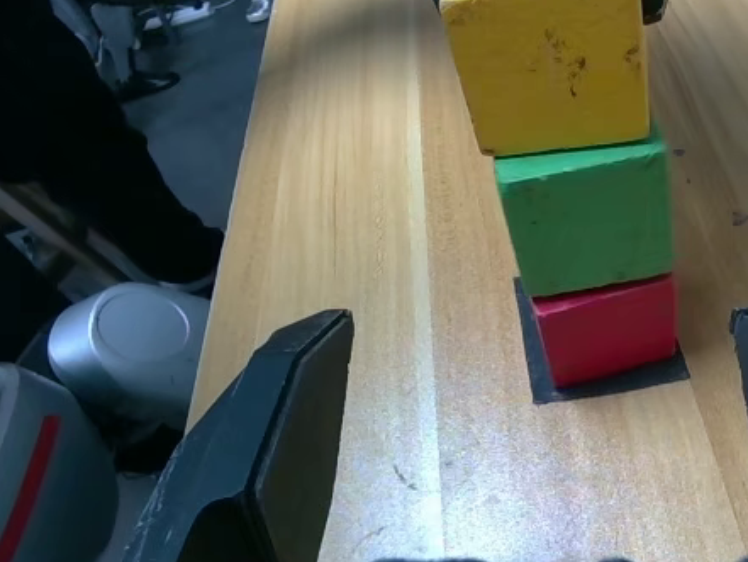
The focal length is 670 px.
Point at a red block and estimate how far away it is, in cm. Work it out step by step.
Pixel: (609, 333)
Edge pixels: (542, 345), (677, 319)
Apparent span = sqrt((677 - 542)**2 + (345 - 319)**2) = 137 px
Real span ~ 4.1 cm
Distance = focal length * real span / apparent span = 670 * 4.1 / 137 = 20.1 cm
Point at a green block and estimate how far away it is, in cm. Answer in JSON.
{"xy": [587, 216], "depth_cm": 16.4}
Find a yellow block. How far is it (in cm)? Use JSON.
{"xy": [547, 29], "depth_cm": 13.9}
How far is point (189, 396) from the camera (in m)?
0.450
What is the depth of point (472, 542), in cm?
19.2
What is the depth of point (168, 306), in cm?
46.4
